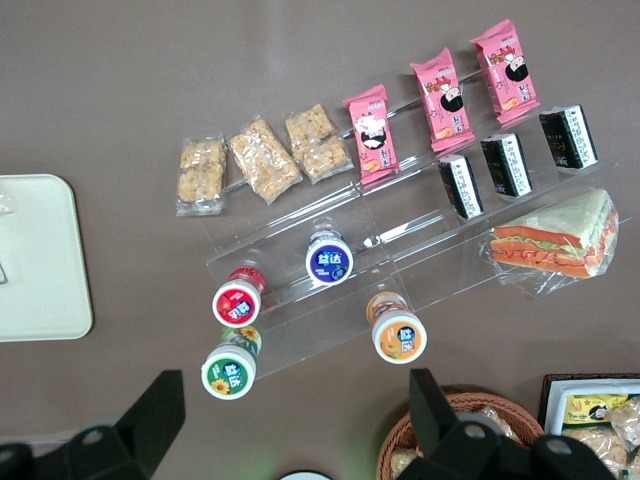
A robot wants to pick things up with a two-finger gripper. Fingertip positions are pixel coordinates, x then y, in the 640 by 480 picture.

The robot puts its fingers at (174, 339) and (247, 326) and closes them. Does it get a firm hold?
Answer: No

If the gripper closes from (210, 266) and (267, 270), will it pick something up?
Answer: No

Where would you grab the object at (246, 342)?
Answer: [[198, 359], [268, 354]]

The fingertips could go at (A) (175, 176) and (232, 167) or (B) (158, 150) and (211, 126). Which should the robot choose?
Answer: A

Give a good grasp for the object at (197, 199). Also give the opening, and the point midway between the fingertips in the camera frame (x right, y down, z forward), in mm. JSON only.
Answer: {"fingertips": [[174, 176], [231, 175]], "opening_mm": 84, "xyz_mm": [-178, -95, 564]}

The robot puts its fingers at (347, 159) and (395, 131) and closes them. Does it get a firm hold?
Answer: Yes

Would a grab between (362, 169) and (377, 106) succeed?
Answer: No

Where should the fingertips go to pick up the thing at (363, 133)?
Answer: [[347, 144], [393, 132]]

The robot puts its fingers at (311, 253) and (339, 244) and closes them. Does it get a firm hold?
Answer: No

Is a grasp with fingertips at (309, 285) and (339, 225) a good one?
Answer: Yes

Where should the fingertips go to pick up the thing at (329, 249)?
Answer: [[298, 261], [358, 253]]

